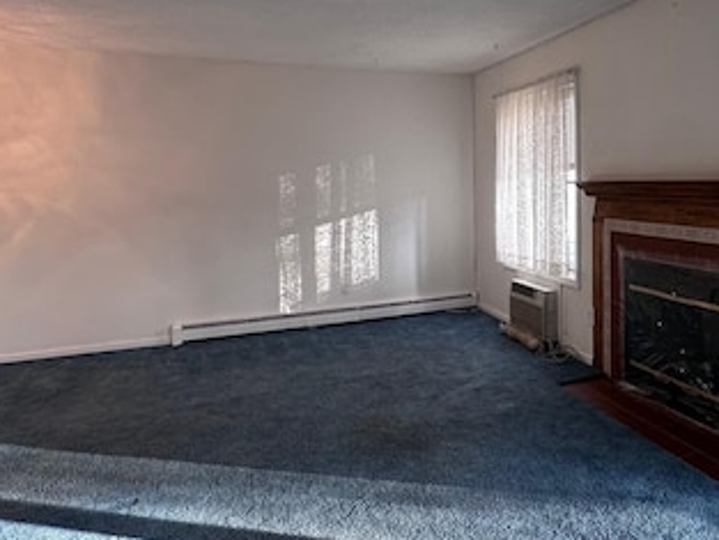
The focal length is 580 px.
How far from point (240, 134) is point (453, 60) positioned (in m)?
1.95

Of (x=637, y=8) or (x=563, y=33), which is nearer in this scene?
(x=637, y=8)

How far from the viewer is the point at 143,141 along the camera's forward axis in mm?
5162

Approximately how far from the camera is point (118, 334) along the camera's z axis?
5369mm

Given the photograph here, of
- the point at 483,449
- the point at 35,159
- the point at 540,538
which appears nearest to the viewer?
the point at 540,538

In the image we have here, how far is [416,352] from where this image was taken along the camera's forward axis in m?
4.59

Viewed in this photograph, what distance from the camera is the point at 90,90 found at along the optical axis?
5026mm

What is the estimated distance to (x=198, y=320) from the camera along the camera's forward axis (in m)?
5.44

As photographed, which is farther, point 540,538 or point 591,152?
point 591,152

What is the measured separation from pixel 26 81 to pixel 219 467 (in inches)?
137

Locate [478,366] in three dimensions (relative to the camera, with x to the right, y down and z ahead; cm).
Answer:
(88, 66, 415)

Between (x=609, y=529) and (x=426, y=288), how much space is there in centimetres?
373

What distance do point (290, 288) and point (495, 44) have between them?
278 centimetres

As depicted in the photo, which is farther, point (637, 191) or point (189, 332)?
point (189, 332)

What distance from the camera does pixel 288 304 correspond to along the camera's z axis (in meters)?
5.58

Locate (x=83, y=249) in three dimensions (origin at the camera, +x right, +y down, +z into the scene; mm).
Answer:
(-2023, -231, 5240)

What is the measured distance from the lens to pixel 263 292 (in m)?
5.52

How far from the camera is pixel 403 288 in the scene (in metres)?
5.79

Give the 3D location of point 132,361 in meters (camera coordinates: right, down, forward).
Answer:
(-1.56, 0.61, 5.00)

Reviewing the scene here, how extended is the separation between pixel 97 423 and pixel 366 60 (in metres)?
3.23

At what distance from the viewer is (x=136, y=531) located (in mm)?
2649

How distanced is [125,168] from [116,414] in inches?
82.8

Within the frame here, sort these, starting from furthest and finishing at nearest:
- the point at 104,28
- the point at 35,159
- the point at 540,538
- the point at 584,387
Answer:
1. the point at 35,159
2. the point at 104,28
3. the point at 584,387
4. the point at 540,538
